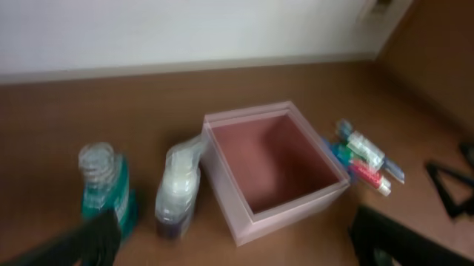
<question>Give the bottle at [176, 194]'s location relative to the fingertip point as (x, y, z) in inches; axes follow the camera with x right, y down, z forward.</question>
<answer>(-2.7, 1.4, 7.1)</answer>
